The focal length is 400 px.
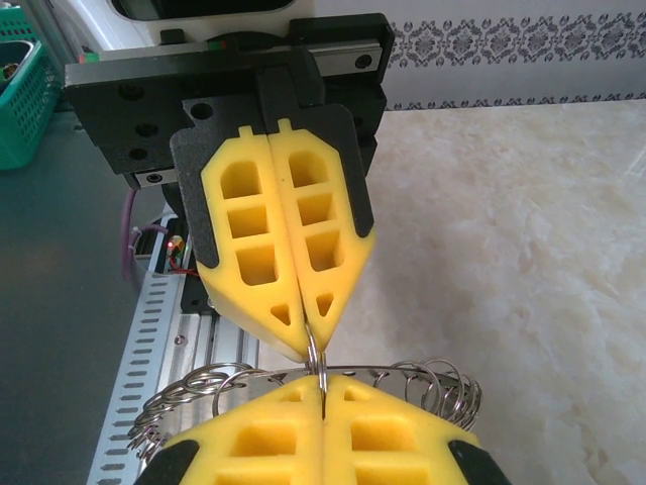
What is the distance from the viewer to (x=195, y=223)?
0.342ft

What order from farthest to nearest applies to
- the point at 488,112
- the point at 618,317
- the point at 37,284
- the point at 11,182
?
the point at 488,112
the point at 11,182
the point at 37,284
the point at 618,317

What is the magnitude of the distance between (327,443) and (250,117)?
89 mm

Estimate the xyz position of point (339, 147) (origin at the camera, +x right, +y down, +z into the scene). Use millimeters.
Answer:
(5, -29, 115)

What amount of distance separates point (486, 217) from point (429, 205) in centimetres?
6.8

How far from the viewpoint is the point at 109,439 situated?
32.9 cm

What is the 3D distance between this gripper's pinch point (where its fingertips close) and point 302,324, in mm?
20

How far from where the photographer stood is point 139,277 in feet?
1.415

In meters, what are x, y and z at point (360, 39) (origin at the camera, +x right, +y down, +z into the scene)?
(0.013, -0.071, 0.135)

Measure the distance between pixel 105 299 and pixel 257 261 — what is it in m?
0.373

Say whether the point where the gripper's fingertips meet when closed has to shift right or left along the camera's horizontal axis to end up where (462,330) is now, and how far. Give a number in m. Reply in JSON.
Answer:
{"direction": "right", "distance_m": 0.134}

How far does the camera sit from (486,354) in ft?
1.207

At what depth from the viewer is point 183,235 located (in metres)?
0.470

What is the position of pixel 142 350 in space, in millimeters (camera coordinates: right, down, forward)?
(-173, 99, 378)

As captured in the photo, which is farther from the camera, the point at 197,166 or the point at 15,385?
the point at 15,385

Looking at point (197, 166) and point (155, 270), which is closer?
point (197, 166)

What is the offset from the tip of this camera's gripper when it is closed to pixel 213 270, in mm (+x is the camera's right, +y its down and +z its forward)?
(-29, -29, 10)

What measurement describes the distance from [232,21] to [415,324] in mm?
324

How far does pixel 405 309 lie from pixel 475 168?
0.247m

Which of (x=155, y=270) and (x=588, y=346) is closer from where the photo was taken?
(x=588, y=346)

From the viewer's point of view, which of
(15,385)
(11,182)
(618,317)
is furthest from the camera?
(11,182)

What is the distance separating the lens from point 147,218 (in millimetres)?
490

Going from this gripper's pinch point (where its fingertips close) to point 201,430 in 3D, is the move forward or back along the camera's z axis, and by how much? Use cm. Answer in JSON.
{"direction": "back", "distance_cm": 2.6}

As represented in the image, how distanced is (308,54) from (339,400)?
10.0 centimetres

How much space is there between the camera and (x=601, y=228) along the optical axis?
0.460 metres

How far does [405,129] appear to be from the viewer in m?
0.590

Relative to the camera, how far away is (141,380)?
0.359m
